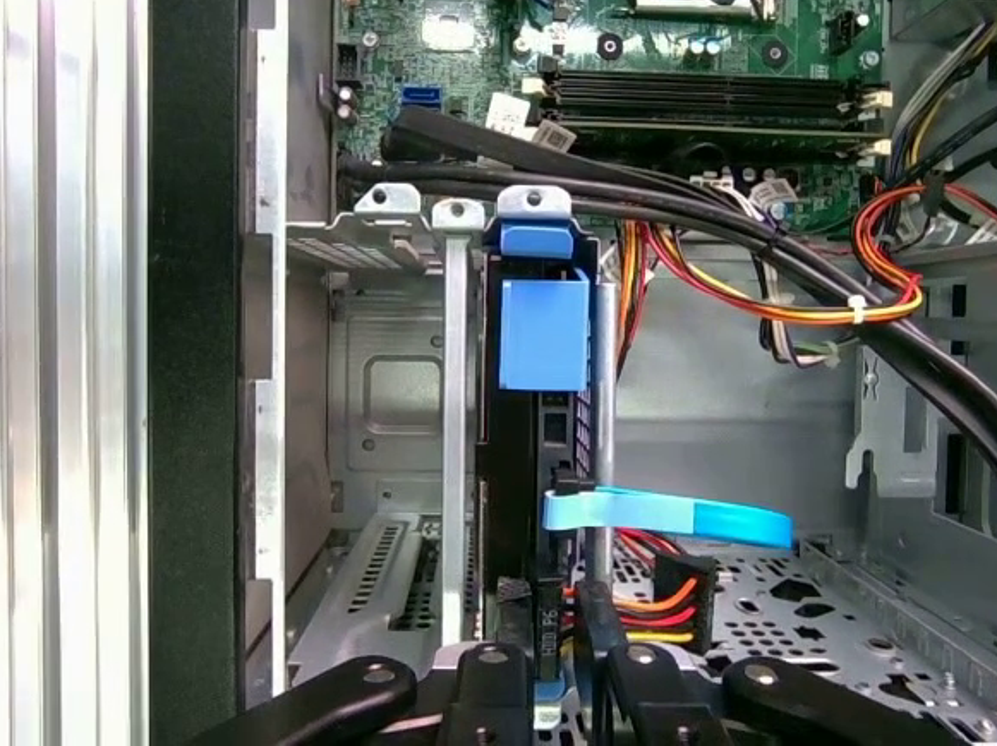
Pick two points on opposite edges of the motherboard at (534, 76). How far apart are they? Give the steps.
True size: about 24.2 cm
Edge pixels: (337, 76), (881, 76)
Size in pixels = 881 - 337 = 544 px
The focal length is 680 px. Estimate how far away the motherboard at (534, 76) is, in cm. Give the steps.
Distance = focal length * true size / size in pixels = 680 * 24.2 / 544 = 30.2 cm
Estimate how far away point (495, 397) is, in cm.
16.5
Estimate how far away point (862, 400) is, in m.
0.264
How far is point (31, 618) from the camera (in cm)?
31.3
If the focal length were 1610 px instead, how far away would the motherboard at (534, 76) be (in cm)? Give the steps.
Distance = focal length * true size / size in pixels = 1610 * 24.2 / 544 = 71.6 cm
